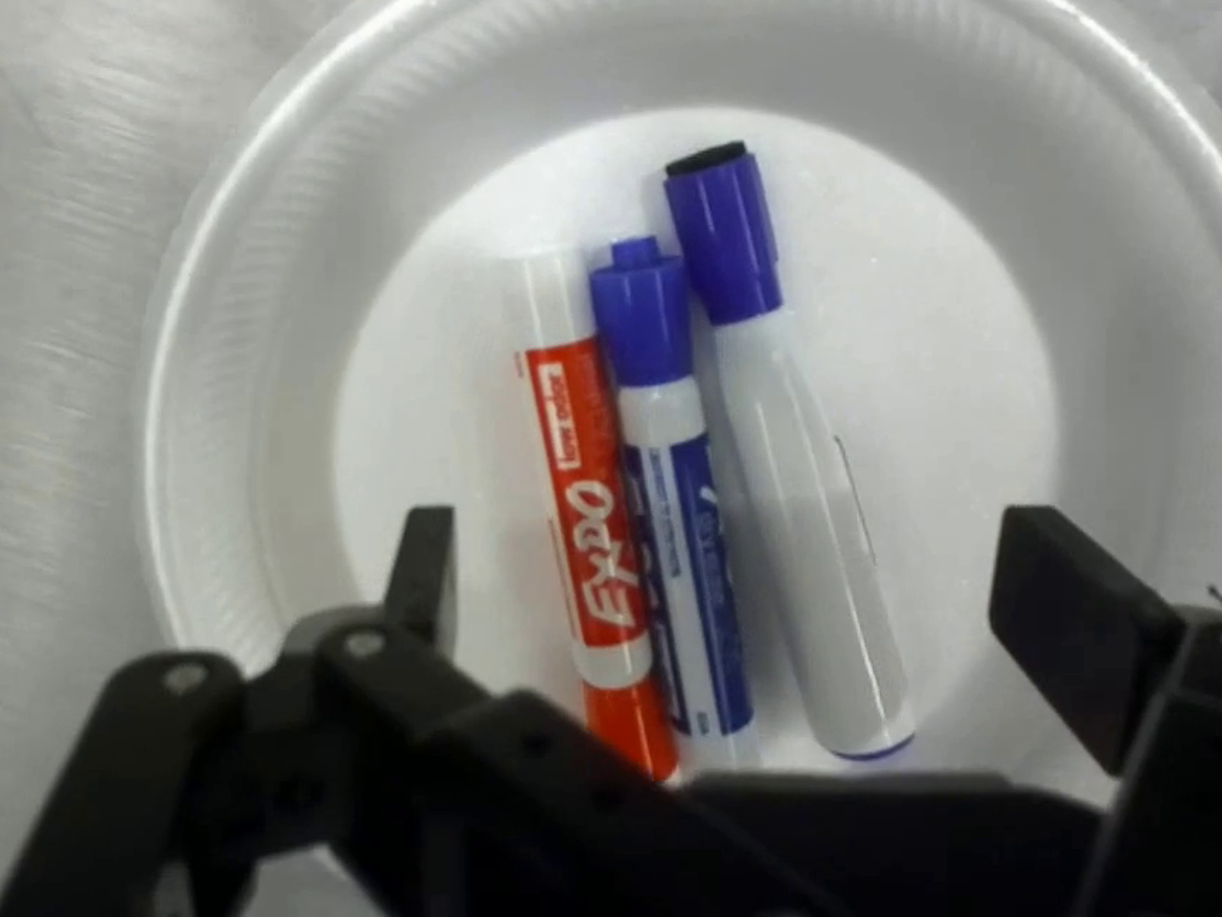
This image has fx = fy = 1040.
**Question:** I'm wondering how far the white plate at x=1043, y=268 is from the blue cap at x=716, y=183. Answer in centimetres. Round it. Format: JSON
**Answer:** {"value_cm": 7}

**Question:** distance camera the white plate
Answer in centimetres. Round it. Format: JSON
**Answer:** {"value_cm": 20}

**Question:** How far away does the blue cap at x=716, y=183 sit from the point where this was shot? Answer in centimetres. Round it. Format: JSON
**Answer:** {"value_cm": 19}

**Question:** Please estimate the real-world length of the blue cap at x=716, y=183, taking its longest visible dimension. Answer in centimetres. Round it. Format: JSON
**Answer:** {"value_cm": 3}

